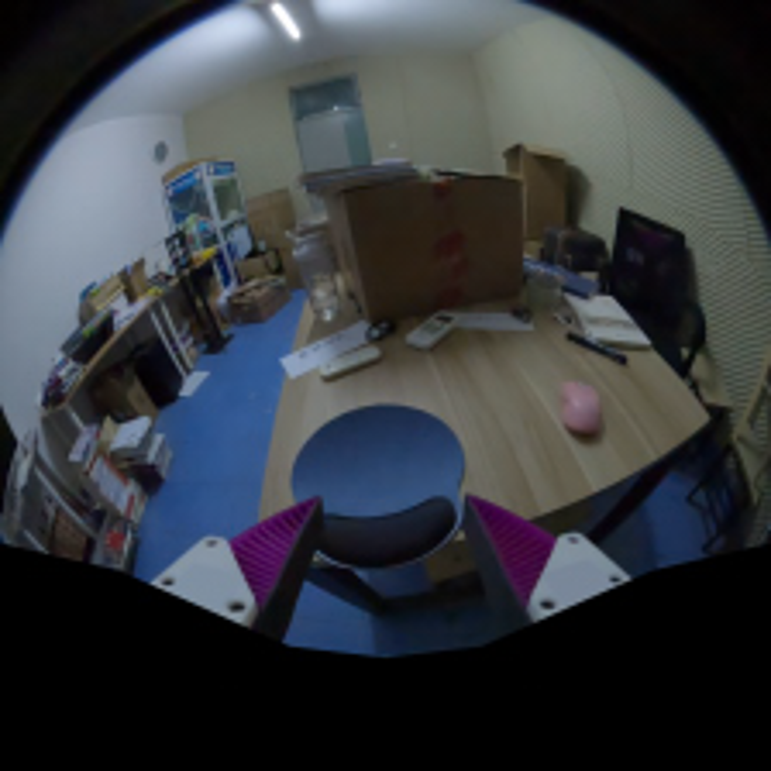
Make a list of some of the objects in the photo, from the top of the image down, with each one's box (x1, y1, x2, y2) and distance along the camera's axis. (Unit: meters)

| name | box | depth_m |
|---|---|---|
| large cardboard box | [503, 145, 568, 241] | 1.574 |
| large cardboard box | [324, 176, 523, 320] | 0.583 |
| large cardboard box | [244, 189, 303, 289] | 2.762 |
| clear glass jar | [289, 231, 341, 324] | 0.637 |
| large cardboard box | [234, 258, 272, 282] | 2.907 |
| large cardboard box | [227, 279, 289, 324] | 2.564 |
| open notebook | [564, 293, 651, 348] | 0.557 |
| white remote control | [406, 313, 458, 351] | 0.604 |
| white paper sheet | [454, 313, 534, 330] | 0.640 |
| white paper sheet | [282, 320, 368, 379] | 0.620 |
| black computer mouse | [365, 320, 396, 341] | 0.647 |
| white remote control | [320, 344, 382, 379] | 0.576 |
| white paper sheet | [179, 372, 210, 396] | 2.075 |
| pink computer mouse | [561, 382, 602, 434] | 0.363 |

